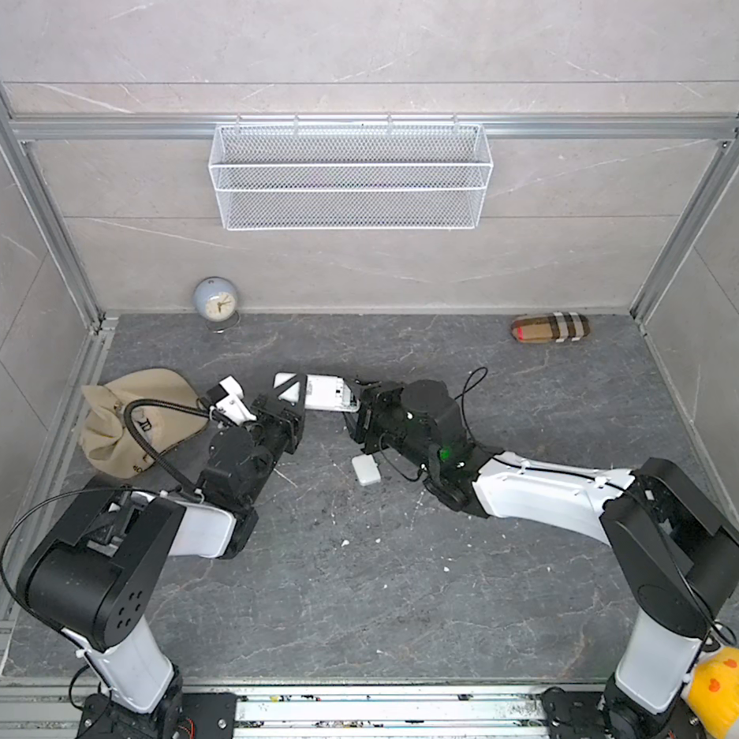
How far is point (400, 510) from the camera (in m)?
0.946
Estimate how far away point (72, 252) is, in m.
1.124
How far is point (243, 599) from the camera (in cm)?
85.9
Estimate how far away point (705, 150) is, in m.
0.988
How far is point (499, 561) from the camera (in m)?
0.891
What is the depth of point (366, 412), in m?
0.791
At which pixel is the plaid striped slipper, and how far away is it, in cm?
(561, 327), 116.2 cm
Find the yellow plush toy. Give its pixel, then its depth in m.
(737, 694), 0.709 m
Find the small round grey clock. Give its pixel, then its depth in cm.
(215, 297), 115.9 cm
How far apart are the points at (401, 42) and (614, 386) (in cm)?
72.9
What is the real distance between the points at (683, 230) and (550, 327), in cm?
29.7
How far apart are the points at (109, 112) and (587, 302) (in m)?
1.008
